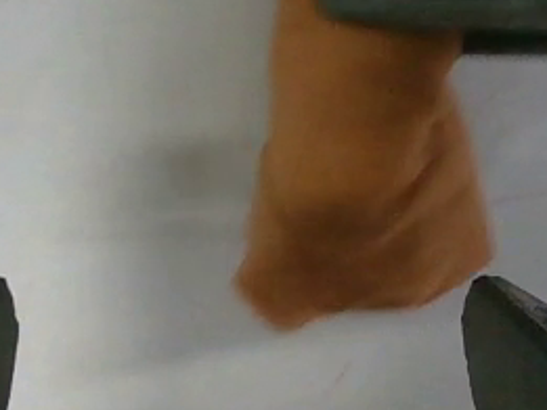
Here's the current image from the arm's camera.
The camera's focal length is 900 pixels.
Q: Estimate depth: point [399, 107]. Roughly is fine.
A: 17 centimetres
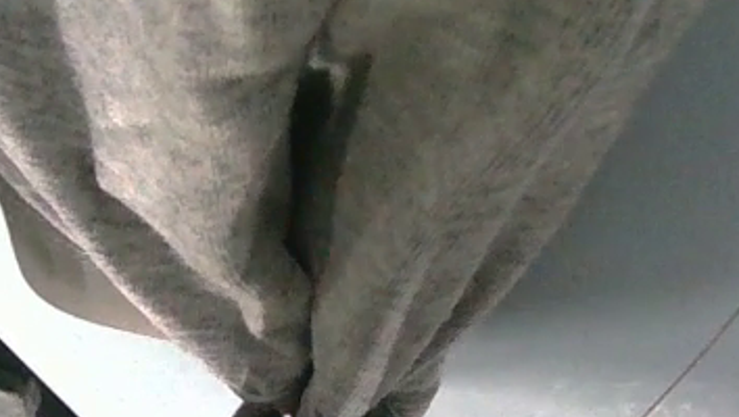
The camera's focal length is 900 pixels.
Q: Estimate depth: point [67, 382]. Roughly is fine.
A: 28 centimetres
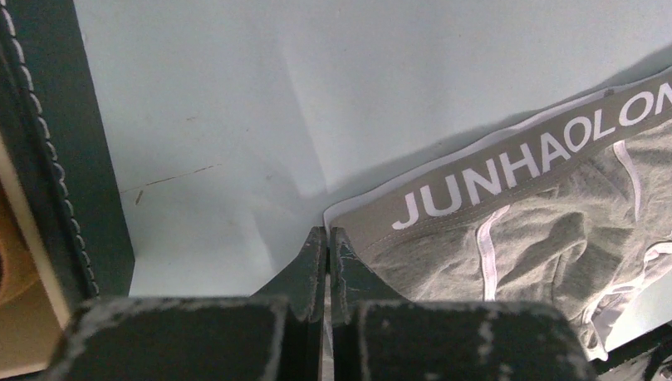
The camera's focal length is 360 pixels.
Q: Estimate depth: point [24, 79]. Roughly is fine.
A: 7 centimetres
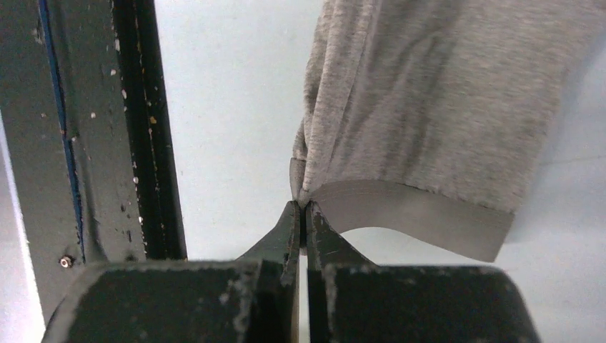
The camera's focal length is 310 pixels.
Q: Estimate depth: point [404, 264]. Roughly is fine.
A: 21 centimetres
